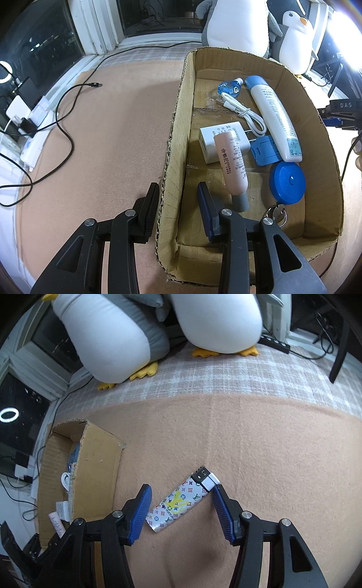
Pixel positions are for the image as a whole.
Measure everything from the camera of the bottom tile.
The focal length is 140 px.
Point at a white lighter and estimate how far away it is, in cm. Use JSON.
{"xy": [178, 503], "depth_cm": 12.1}
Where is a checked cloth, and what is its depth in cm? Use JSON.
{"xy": [249, 371], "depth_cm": 15.1}
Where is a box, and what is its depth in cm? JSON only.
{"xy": [97, 466], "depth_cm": 12.9}
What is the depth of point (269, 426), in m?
0.123
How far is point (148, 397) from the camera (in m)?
0.190
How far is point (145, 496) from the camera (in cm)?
10.0
